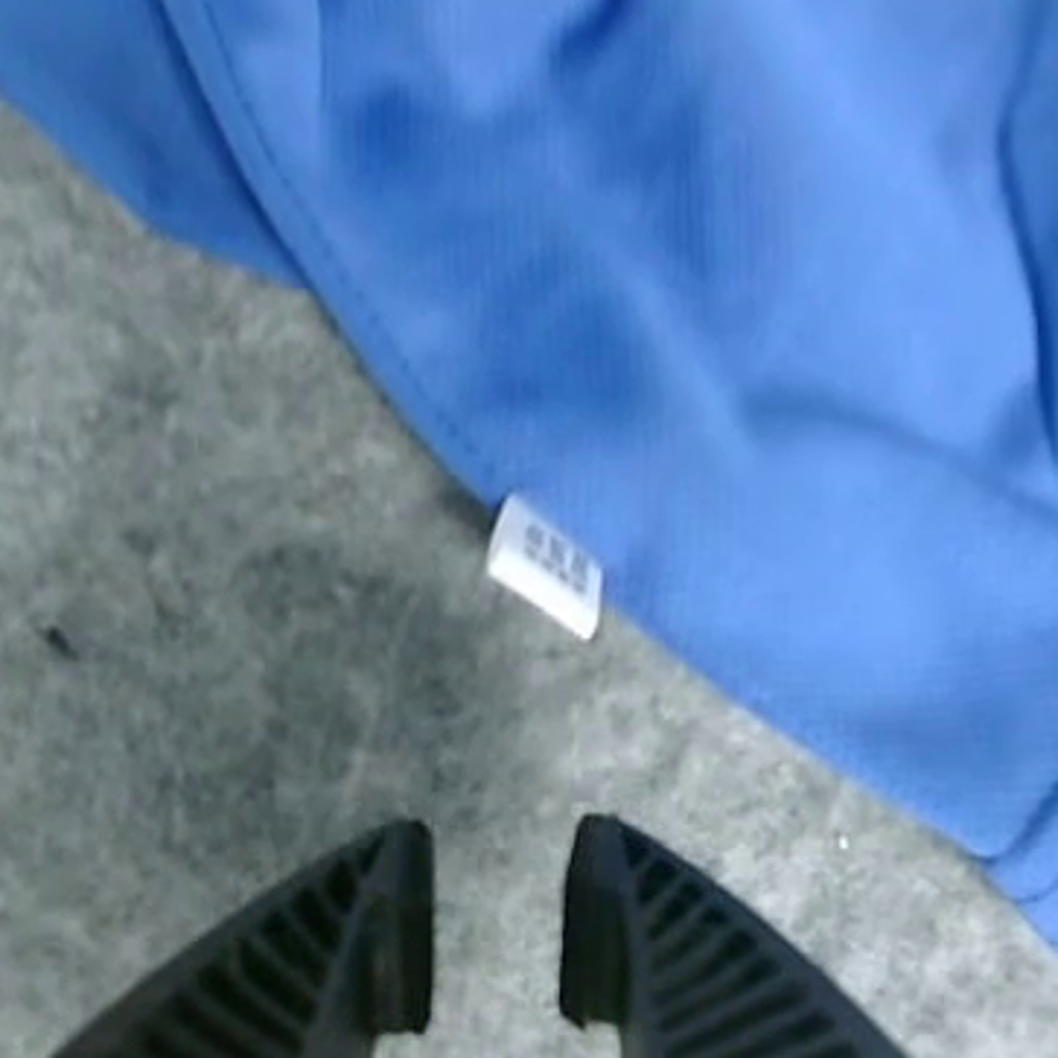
Would tapping the blue shirt @ (802, 292) from the right move it closer to the middle of the image? Answer: yes
If you pull the blue shirt @ (802, 292) toward the centre of the photo, on which side of it are you, left or right? Answer: left
